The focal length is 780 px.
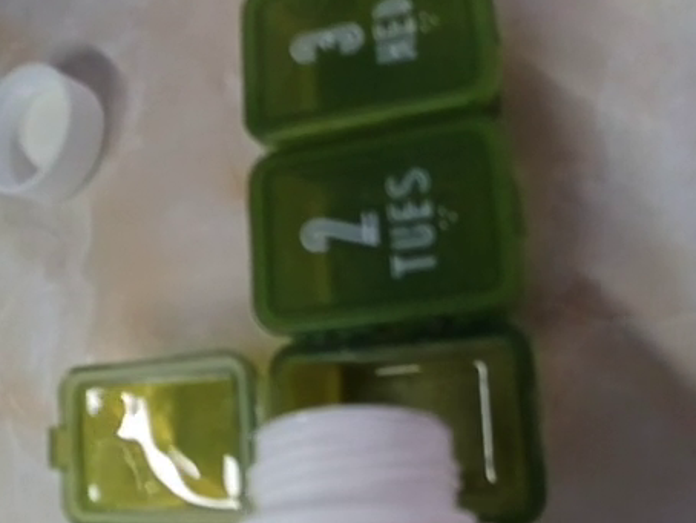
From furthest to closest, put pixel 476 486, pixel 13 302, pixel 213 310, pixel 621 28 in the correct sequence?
pixel 13 302 > pixel 213 310 > pixel 621 28 > pixel 476 486

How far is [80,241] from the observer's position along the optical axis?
163 millimetres

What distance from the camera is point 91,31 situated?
171 mm

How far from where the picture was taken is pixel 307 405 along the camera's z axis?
114mm

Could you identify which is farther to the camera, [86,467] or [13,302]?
[13,302]

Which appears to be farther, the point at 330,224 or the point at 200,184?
the point at 200,184

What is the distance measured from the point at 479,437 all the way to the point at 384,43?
58 mm

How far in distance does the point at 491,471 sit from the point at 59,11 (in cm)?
14.6

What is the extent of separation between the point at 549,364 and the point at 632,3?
6.2 centimetres

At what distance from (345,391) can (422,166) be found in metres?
0.034

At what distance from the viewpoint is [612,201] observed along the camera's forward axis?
12.2 cm

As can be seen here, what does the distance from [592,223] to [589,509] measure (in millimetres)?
45

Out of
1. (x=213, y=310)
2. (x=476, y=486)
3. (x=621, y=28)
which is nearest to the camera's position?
(x=476, y=486)

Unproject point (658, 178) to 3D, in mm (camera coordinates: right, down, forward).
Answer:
(50, -13, 119)

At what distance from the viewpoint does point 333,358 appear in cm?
11.3

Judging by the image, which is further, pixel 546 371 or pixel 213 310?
pixel 213 310

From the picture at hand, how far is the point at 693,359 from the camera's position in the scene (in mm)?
113

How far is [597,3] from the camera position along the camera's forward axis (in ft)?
0.417

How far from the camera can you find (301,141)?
0.388 feet

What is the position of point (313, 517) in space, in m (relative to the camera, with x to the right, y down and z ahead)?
(-0.004, 0.027, 0.079)

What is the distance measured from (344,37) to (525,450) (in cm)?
6.5

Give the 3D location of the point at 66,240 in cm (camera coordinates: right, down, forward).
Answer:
(-6.1, -0.5, 16.4)

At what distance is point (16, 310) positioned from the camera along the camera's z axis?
6.59 inches
